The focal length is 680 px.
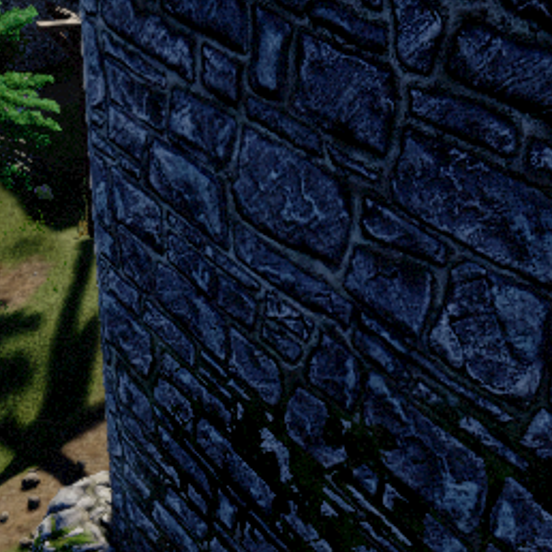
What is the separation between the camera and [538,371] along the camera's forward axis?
9.08 feet

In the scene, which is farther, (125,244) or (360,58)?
(125,244)

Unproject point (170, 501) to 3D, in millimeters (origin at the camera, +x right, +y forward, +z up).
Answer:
(-956, 6283, -2096)

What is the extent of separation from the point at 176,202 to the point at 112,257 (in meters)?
1.24

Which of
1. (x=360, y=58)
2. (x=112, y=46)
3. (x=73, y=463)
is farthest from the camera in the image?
(x=73, y=463)

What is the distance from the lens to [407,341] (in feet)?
10.9

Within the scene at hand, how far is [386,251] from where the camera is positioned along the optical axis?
325cm

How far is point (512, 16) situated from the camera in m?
2.44

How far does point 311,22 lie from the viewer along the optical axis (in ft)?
10.5

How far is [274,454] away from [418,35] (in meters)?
2.91

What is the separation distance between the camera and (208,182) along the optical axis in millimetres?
4233

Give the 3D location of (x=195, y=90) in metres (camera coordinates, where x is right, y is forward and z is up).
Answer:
(-0.44, 4.05, 1.04)

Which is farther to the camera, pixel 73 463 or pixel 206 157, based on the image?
pixel 73 463

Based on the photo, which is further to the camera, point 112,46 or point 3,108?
point 3,108

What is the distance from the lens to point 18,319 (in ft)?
62.5

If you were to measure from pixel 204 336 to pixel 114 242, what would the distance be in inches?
46.8

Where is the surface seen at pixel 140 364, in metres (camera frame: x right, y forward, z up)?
(-1.12, 5.83, -0.76)

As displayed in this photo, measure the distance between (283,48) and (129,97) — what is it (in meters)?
1.58

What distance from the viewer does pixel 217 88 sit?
3.89 m

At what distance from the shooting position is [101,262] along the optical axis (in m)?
5.78

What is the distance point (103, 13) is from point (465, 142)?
281 cm

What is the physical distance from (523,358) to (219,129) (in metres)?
2.15

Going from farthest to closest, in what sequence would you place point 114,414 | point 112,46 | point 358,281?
1. point 114,414
2. point 112,46
3. point 358,281
